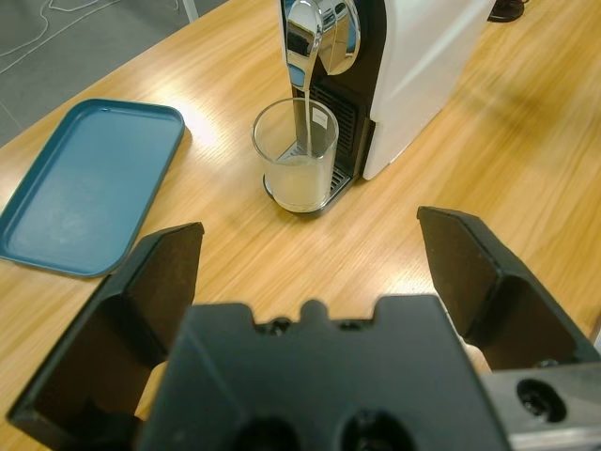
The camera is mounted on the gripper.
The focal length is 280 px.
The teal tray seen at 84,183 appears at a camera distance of 341 millimeters.
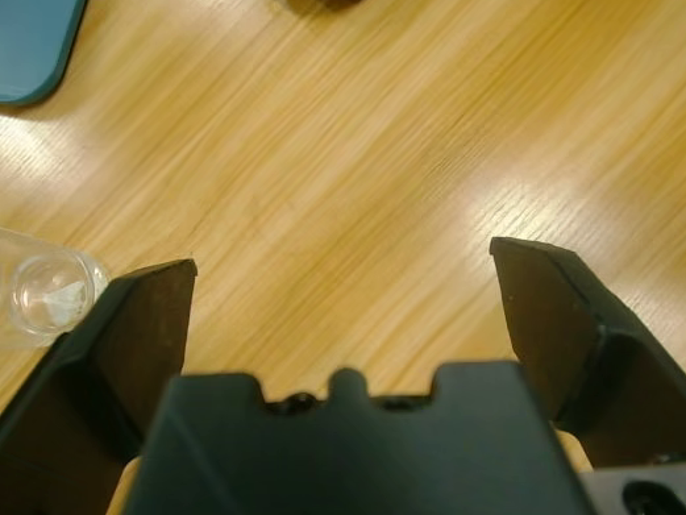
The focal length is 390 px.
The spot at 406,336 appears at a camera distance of 243 millimeters.
